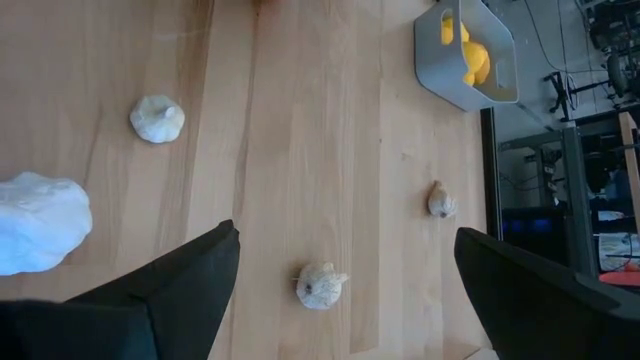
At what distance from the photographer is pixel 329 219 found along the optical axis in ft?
1.18

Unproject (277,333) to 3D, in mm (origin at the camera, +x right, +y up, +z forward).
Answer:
(-42, -141, 302)

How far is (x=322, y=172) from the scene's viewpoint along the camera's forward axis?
36.1cm

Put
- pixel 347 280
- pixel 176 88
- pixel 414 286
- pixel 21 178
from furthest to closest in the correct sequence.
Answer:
1. pixel 414 286
2. pixel 347 280
3. pixel 176 88
4. pixel 21 178

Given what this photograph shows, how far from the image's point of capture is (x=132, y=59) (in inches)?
9.88

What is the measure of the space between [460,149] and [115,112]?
0.52 m

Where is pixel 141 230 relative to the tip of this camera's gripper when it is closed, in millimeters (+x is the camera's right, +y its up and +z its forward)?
(-146, -17, 131)

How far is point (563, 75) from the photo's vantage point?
12.706ft

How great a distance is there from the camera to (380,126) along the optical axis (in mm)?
436

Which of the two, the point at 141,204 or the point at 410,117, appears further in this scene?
the point at 410,117

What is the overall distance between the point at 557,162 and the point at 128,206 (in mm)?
3207

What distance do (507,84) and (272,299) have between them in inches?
21.44

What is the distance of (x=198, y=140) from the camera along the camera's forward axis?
0.28 meters

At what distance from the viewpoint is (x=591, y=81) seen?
3.68 meters

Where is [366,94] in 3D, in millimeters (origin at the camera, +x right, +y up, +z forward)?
(58, 116, 426)

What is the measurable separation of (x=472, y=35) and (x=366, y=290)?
0.49m

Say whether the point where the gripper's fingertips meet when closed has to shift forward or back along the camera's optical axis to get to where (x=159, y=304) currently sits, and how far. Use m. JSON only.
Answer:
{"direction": "back", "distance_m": 0.049}

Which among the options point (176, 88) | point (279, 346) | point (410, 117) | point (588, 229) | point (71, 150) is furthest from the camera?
point (588, 229)

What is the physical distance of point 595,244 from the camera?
212.7 centimetres

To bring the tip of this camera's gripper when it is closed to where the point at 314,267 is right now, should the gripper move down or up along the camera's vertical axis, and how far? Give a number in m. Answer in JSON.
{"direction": "down", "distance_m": 0.062}

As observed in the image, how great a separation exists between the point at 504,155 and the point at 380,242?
9.083ft

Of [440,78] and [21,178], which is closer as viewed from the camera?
[21,178]

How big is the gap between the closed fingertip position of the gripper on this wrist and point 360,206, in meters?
0.29

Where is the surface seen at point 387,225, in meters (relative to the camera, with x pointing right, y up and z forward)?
(0.084, -0.055, 0.420)

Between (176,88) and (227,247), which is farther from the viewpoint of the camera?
(176,88)

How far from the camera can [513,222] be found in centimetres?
233.7

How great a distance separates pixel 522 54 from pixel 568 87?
94.9 centimetres
